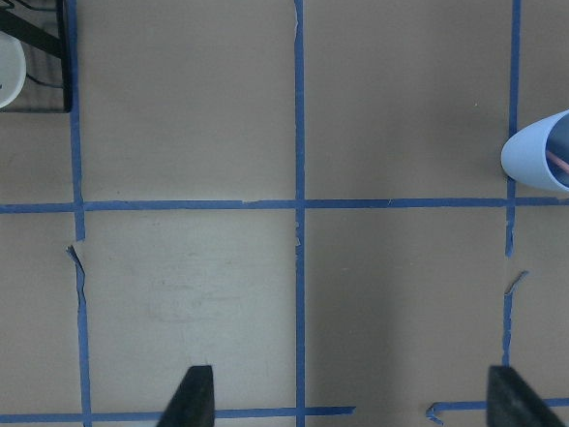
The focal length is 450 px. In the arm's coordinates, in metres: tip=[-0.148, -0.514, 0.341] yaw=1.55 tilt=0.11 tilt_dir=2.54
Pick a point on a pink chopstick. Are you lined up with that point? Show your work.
Pink chopstick: at (568, 169)
Spot straight below the gripper: (307, 260)
Gap right in the picture: about 0.258 m
Gap up in the picture: about 0.092 m
Picture right, in the arm's axes = (cos(yaw), sin(yaw)) = (cos(1.55), sin(1.55)) = (0.021, 1.000)
Picture up, in the arm's axes = (-sin(yaw), cos(yaw)) = (-1.000, 0.021)
Move = gap right * picture right + gap up * picture up = 0.258 * (0.021, 1.000) + 0.092 * (-1.000, 0.021) = (-0.087, 0.260) m
Goal = tip + move = (-0.148, -0.514) + (-0.087, 0.260) = (-0.235, -0.254) m
Distance to move = sqrt((-0.087)^2 + 0.260^2) = 0.274 m
Lined up (within 0.02 m)? 0.274 >= 0.02, so no
